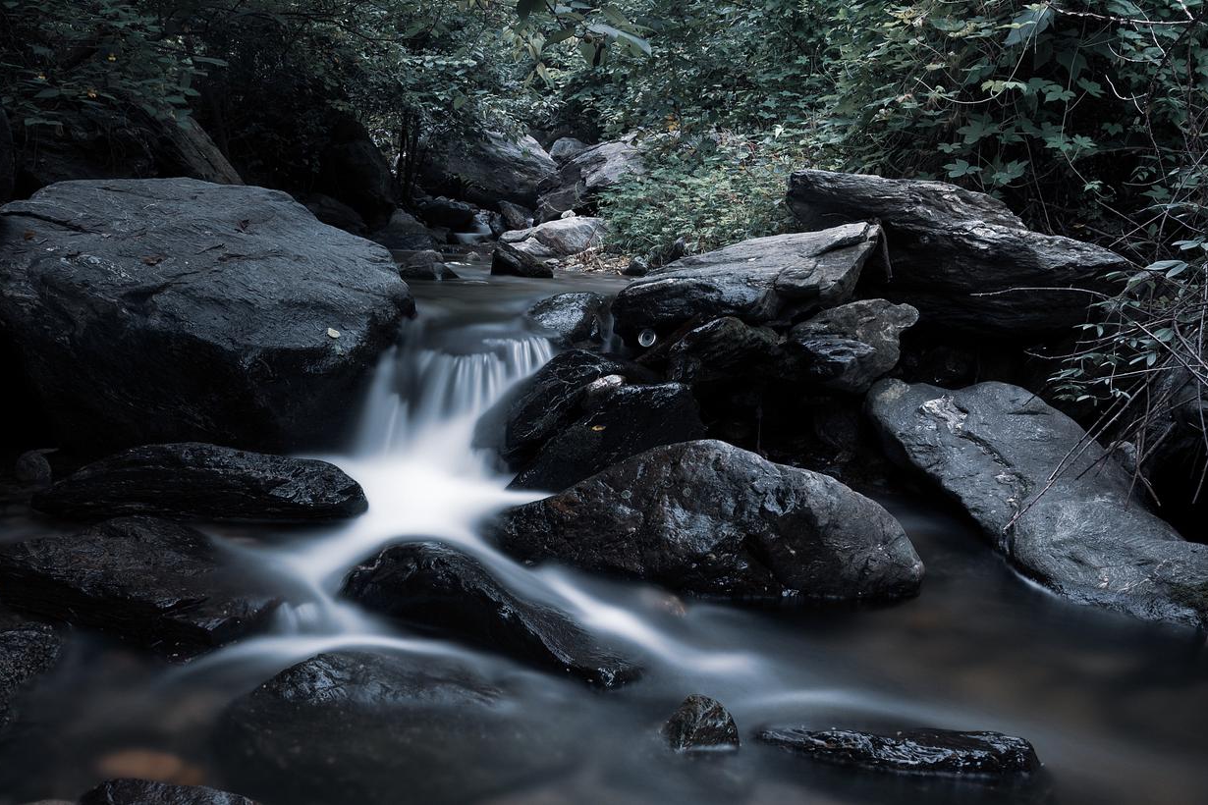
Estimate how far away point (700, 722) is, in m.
3.28
